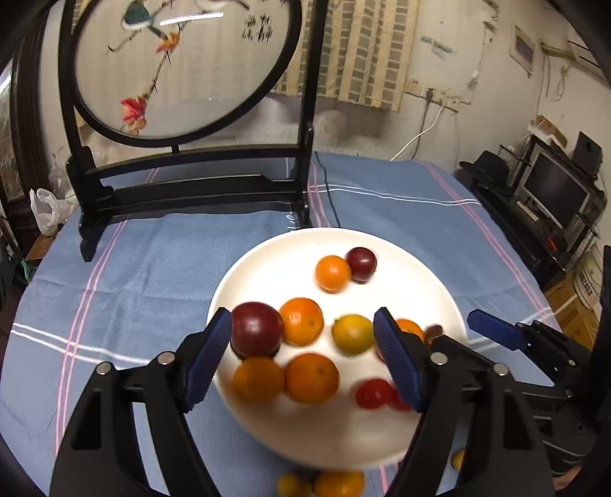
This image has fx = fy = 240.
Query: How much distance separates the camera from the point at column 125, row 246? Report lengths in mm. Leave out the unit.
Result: 265
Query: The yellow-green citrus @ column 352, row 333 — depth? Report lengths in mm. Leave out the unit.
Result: 185
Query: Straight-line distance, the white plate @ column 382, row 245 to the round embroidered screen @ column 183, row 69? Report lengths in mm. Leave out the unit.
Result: 321
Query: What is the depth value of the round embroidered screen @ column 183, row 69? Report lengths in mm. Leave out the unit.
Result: 181
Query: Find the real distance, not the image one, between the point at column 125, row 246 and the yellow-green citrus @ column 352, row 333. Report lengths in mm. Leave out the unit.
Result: 314
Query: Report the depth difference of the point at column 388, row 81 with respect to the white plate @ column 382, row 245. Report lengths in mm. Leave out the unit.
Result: 378
